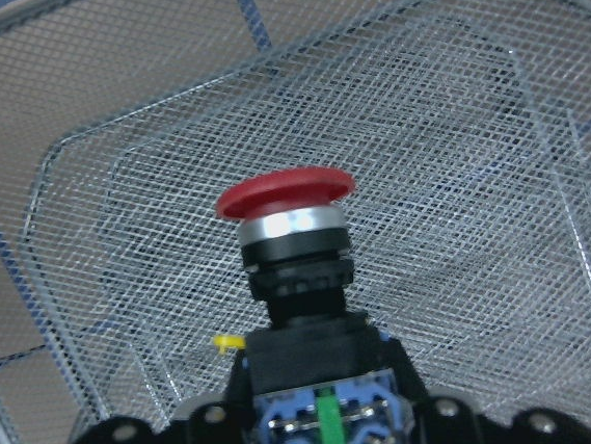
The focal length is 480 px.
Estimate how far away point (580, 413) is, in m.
0.29
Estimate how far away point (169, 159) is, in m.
0.31
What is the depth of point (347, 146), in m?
0.30
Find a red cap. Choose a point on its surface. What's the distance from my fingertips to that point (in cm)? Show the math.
Where the fingertips would meet: pixel (319, 371), depth ≈ 16.0 cm
Red cap: pixel (304, 186), depth ≈ 12.5 cm
Forward = object depth - fingertip depth = 12.5 - 16.0 = -3.5 cm
Right of the fingertips ≈ -0.6 cm
Down from the fingertips ≈ -6.1 cm
Total distance = √(forward² + right² + down²) = √((-3.5)² + (-0.6)² + (-6.1)²) = 7.1 cm
